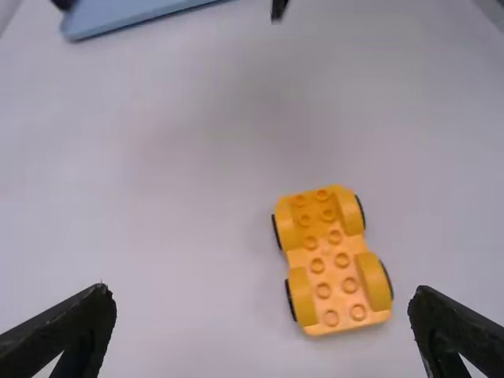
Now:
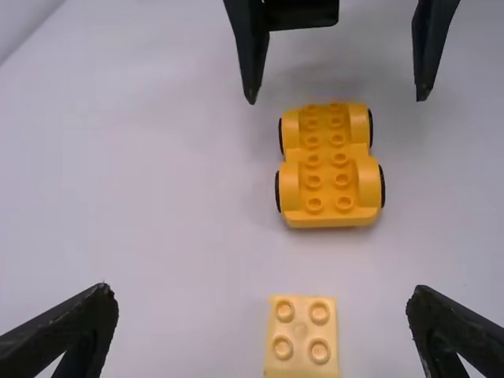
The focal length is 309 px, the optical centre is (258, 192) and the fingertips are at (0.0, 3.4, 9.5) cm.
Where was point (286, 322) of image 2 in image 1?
out of view
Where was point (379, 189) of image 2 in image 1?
[387, 290]
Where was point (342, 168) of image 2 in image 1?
[347, 269]
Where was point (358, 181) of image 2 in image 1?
[366, 283]
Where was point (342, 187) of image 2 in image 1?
[353, 293]
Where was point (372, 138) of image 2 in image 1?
[364, 225]
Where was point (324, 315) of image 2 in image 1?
out of view
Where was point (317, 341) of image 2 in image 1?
out of view
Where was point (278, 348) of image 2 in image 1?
out of view
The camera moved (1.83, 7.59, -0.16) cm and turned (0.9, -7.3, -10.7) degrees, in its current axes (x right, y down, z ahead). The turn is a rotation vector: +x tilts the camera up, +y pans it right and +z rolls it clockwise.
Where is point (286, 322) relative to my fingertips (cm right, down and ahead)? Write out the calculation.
Same point in image 1: out of view, so can't triangulate
Depth ≈ 14.1 cm
Right of the camera = (x - centre x) × depth / focal length = (286 - 258) × 14.1 / 309 = 1.3 cm
Down from the camera = (y - centre y) × depth / focal length = (322 - 192) × 14.1 / 309 = 5.9 cm
From the fingertips = (right, down, depth) - fingertips = (1.3, 5.9, 14.1) - (0.0, 3.4, 9.5) = (1.3, 2.5, 4.6) cm
Would closing now pinch that exact spot? no
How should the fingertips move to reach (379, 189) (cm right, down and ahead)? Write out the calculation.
Same point in image 1: (387, 290)
Lens distortion: small
Corrected for the turn = (387, 290) rotated by (-0.9, 7.3, 10.7) degrees = (414, 329)
Disparity in y = 329 - 189 = 140 px
Pixels from centre = 329 - 192 = 137 px
Depth = (focal length × move down - pixels from centre × move ahead) / disparity = (309 × 7.59 - 137 × (-0.16)) / 140 = (2345.31 - (-21.92)) / 140 = 2367.23 / 140 = 16.9 cm
Right of the camera = (x - centre x) × depth / focal length = (379 - 258) × 16.9 / 309 = 6.6 cm
Down from the camera = (y - centre y) × depth / focal length = (189 - 192) × 16.9 / 309 = -0.2 cm
From the fingertips = (right, down, depth) - fingertips = (6.6, -0.2, 16.9) - (0.0, 3.4, 9.5) = (6.6, -3.6, 7.4) cm
Would closing now pinch that exact spot? no
